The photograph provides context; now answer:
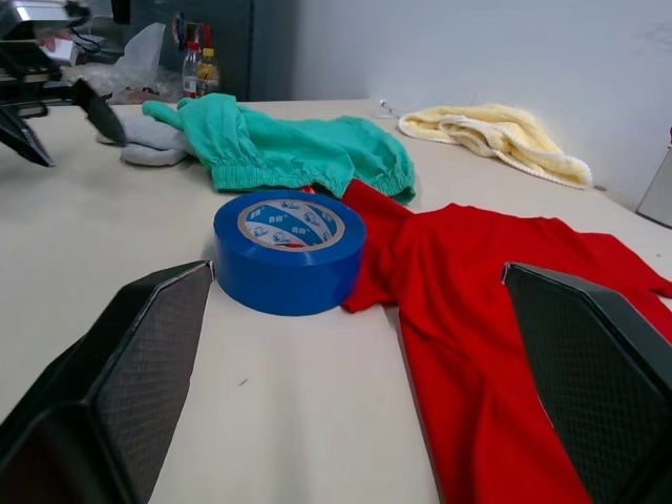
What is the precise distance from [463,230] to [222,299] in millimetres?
276

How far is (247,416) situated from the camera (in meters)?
0.215

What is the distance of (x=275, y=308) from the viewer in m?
0.283

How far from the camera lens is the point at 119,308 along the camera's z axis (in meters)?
0.068

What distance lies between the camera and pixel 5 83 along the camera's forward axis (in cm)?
31.8

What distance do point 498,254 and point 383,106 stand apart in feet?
2.142

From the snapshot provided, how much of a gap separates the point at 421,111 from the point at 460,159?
18.0 centimetres

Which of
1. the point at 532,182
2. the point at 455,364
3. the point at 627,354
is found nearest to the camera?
the point at 627,354

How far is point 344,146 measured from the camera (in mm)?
540

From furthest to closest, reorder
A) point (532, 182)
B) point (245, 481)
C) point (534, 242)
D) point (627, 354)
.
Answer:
point (532, 182), point (534, 242), point (245, 481), point (627, 354)

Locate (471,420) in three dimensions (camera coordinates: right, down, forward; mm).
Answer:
(73, 94, 224)

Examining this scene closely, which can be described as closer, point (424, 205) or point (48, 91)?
point (48, 91)

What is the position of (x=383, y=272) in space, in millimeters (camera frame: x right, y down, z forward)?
(37, 20, 338)

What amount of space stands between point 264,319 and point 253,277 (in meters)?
0.030

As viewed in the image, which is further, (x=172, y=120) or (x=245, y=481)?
(x=172, y=120)

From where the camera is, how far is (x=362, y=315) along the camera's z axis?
30.0cm

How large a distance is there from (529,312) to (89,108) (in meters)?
0.399

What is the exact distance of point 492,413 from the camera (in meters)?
0.228

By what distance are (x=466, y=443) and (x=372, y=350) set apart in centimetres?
8.1

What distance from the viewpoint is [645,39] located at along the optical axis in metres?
0.638

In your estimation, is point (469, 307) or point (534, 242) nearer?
point (469, 307)

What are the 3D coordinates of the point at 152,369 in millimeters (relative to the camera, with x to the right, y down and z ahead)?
(-31, 20, 68)

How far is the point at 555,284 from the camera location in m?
0.079
